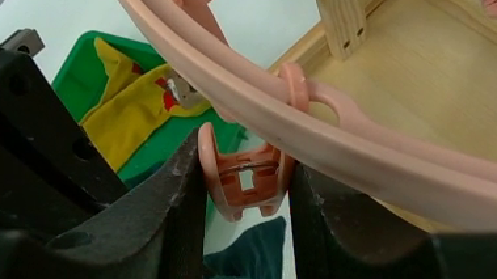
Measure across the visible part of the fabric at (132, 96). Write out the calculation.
Actual size ≈ 13.1 cm
Edge pixels: (94, 41), (155, 130)
Apparent size = sqrt((155 - 94)^2 + (130 - 41)^2) = 108 px
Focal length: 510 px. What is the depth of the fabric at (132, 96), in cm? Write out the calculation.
Distance from the camera = focal length * actual size / apparent size = 510 * 13.1 / 108 = 61.9 cm
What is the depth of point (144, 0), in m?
0.128
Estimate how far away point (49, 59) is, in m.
0.714
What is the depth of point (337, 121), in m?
0.105
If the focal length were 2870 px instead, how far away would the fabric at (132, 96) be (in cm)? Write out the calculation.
Distance from the camera = focal length * actual size / apparent size = 2870 * 13.1 / 108 = 348.1 cm
